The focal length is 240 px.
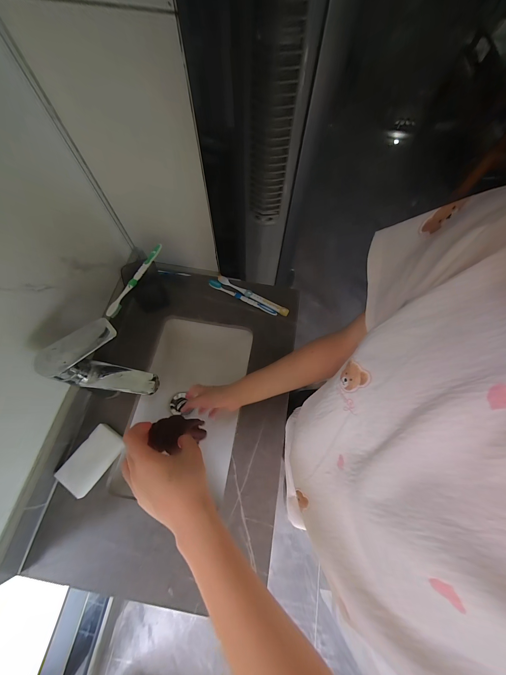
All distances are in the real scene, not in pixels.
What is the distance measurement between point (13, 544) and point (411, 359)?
0.594 m

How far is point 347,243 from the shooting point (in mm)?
1691

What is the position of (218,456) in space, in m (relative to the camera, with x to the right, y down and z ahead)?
(-0.074, 0.253, 0.518)

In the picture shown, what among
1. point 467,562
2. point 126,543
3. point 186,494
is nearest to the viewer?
point 467,562

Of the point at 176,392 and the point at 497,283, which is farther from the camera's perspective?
the point at 176,392

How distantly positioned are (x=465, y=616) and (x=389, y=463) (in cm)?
7.7

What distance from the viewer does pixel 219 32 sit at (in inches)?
18.62

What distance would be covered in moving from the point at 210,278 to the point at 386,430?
0.498 m

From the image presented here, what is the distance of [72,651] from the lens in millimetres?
885

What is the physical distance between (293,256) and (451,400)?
1.615 meters

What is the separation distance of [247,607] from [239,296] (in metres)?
0.485

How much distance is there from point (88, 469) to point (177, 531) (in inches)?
11.33

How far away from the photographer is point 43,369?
0.308 meters

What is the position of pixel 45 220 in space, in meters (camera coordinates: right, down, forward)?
(-0.367, -0.206, 0.428)

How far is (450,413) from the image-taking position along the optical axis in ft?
0.513

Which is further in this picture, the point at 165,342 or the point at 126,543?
the point at 165,342

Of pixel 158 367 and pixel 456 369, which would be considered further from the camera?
pixel 158 367

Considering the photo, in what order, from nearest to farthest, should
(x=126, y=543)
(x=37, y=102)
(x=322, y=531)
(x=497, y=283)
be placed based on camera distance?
(x=497, y=283)
(x=322, y=531)
(x=37, y=102)
(x=126, y=543)

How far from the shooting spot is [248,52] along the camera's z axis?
52.6cm

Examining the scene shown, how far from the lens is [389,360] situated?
0.683 feet

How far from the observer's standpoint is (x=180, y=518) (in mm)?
231

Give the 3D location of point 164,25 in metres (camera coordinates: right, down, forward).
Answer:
(-0.085, -0.302, 0.235)

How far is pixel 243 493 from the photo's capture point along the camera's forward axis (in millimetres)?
421
